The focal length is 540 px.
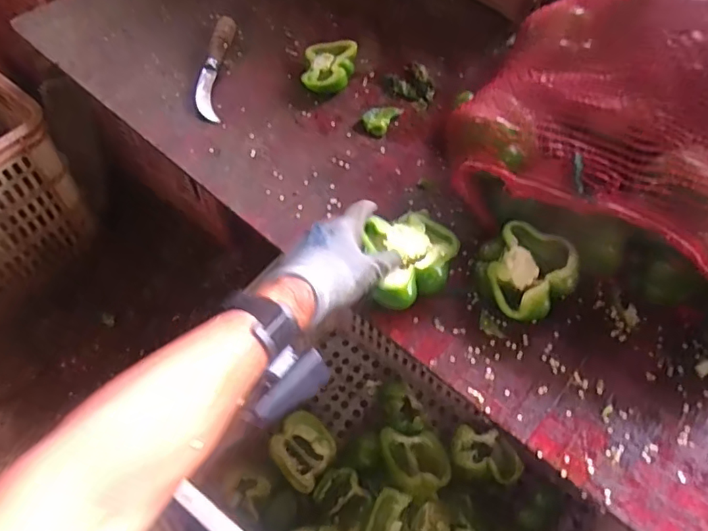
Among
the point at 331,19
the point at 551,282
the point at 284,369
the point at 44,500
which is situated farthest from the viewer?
the point at 331,19

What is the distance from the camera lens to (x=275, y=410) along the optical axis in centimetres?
39.1

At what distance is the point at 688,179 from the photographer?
1.465 feet

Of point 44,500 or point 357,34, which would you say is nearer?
point 44,500

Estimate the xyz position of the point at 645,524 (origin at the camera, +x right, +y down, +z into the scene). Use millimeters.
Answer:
(241, 214, 445)

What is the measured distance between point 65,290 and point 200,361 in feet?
2.776

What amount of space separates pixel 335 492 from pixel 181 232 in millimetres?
579

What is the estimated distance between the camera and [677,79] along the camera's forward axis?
0.458m

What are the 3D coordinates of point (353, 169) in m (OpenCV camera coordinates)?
(0.000, -0.116, 0.653)

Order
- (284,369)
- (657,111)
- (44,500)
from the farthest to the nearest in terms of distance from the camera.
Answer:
(657,111) > (284,369) > (44,500)

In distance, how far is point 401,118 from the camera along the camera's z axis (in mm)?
706

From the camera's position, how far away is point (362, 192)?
2.074ft

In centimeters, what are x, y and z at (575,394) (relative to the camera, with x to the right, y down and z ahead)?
(20.7, 12.0, 50.4)

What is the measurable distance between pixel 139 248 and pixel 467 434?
69.9 centimetres

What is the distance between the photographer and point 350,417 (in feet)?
2.739

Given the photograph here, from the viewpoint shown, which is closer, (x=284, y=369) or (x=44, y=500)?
(x=44, y=500)

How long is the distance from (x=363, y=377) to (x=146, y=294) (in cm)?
49.5

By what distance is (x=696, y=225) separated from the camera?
449 millimetres

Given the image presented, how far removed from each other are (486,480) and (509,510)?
1.94 inches

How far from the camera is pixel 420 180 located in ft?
2.118

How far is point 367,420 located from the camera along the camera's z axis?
0.827 meters

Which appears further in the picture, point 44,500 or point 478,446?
point 478,446

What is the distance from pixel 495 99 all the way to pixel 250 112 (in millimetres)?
329
